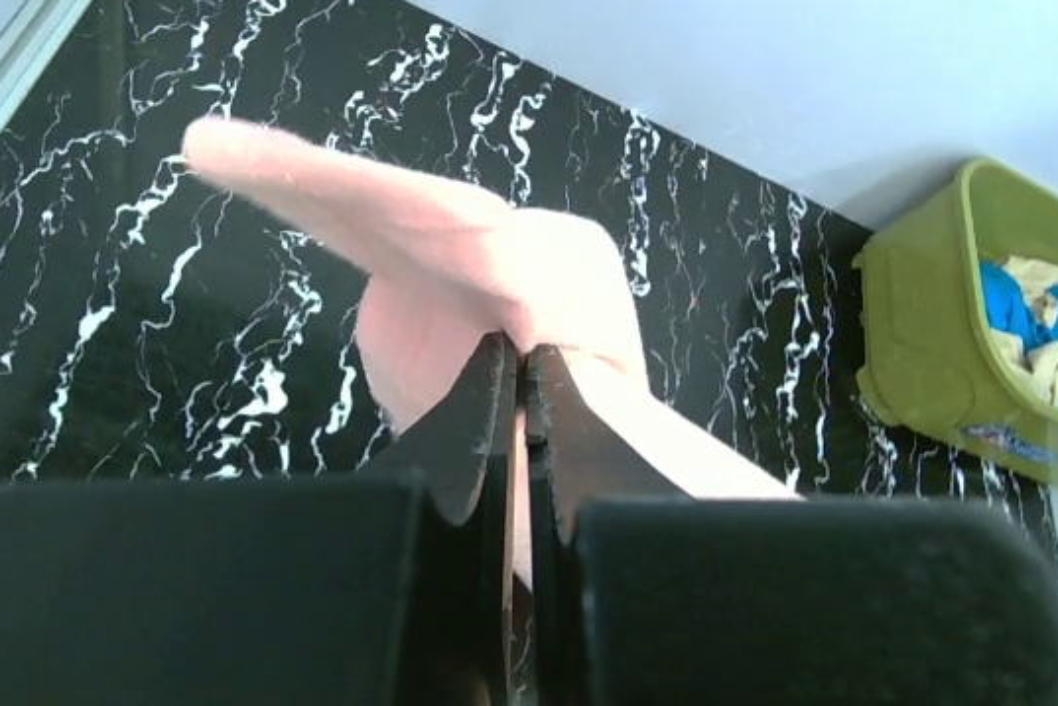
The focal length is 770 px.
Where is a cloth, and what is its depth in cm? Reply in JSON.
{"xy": [460, 263], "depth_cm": 14.4}
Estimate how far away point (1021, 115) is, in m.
0.745
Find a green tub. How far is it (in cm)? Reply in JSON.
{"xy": [936, 377], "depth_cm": 72.7}
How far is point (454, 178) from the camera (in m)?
0.695
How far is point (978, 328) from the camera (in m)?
0.678
